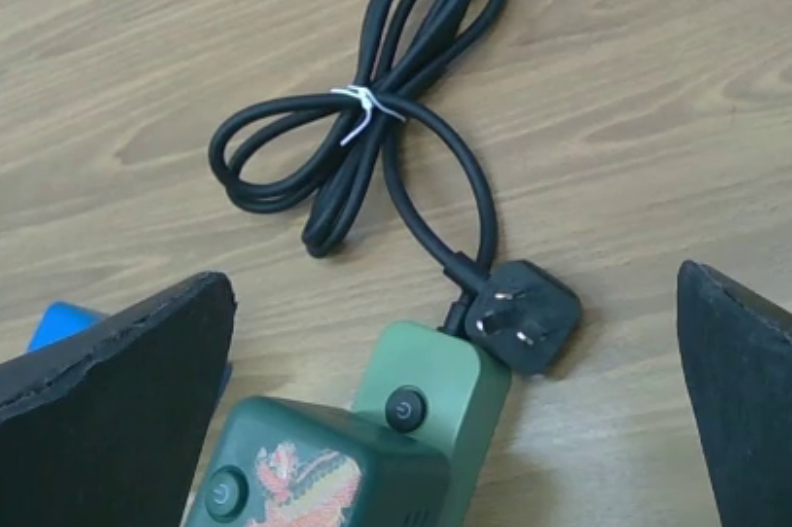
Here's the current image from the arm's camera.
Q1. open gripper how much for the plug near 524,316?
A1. about 1.4 inches

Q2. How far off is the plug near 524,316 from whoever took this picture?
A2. about 10.8 inches

